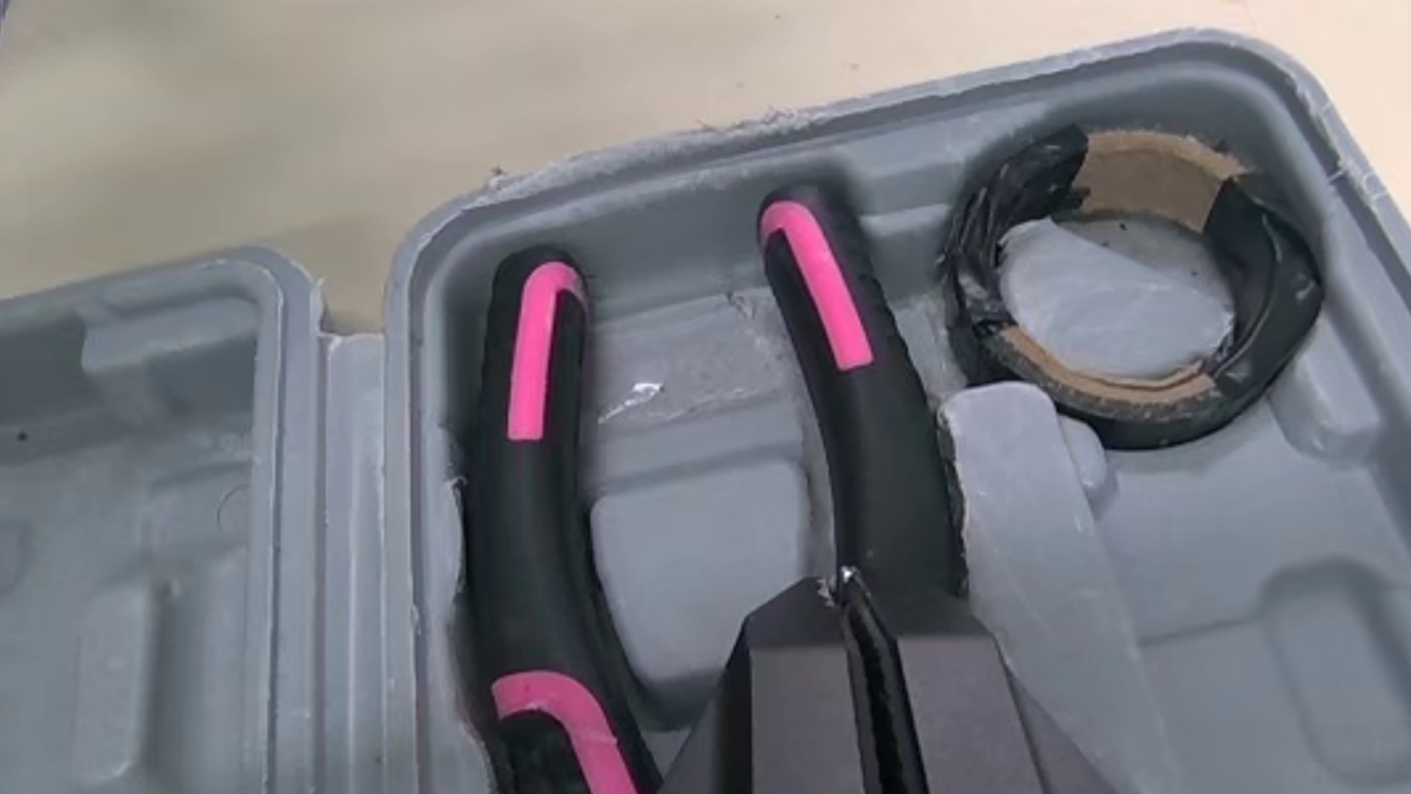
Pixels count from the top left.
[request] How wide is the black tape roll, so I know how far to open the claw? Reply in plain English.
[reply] Looks like 0.047 meters.
